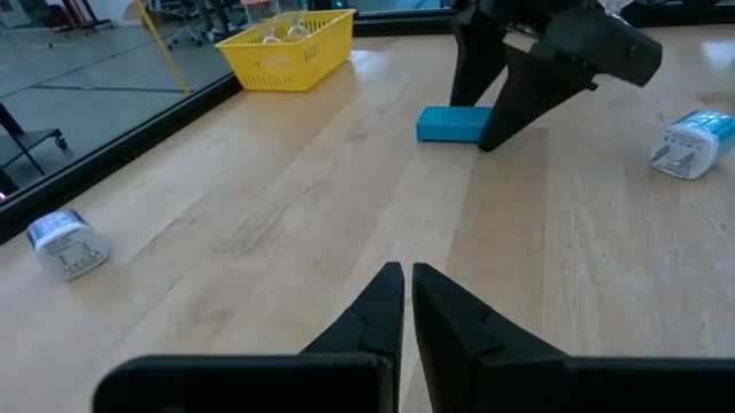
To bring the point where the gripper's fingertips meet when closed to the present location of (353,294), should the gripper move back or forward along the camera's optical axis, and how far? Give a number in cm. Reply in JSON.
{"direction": "forward", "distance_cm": 7.7}

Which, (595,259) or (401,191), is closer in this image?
(595,259)

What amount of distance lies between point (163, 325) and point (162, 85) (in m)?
3.756

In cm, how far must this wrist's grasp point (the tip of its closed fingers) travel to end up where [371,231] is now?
11.4

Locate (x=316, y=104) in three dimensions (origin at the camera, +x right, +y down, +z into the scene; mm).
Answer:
(-57, -111, 390)

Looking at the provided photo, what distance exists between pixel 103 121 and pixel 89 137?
0.883 ft

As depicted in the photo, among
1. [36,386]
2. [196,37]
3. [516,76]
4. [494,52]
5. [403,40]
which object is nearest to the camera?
[36,386]

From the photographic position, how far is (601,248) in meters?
0.190

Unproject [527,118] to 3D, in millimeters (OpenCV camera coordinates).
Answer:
(107, -63, 252)

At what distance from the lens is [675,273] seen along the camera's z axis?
172 mm

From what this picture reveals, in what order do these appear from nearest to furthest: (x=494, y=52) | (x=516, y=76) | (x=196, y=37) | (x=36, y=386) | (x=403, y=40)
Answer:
(x=36, y=386) < (x=516, y=76) < (x=494, y=52) < (x=403, y=40) < (x=196, y=37)

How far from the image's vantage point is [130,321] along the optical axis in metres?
0.189

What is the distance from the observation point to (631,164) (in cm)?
24.1

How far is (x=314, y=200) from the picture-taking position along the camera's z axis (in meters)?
0.255

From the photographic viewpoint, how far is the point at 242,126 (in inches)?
14.47

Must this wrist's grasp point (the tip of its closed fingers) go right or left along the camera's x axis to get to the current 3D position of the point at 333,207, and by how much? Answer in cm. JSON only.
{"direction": "left", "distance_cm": 3.4}

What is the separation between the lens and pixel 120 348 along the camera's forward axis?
0.581 feet

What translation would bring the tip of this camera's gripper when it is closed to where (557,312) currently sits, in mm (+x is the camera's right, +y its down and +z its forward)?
(73, 26, 54)

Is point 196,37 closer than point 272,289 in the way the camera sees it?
No

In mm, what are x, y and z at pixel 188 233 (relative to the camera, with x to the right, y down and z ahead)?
(-119, 15, 242)

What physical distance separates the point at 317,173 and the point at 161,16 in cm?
598.9

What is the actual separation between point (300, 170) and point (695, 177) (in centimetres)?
25.7

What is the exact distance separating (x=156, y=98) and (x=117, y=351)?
3438 millimetres

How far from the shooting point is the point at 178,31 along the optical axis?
15.218 ft

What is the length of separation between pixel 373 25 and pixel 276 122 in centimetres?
30.6

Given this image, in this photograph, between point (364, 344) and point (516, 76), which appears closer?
point (364, 344)

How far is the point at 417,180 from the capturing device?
10.16 inches
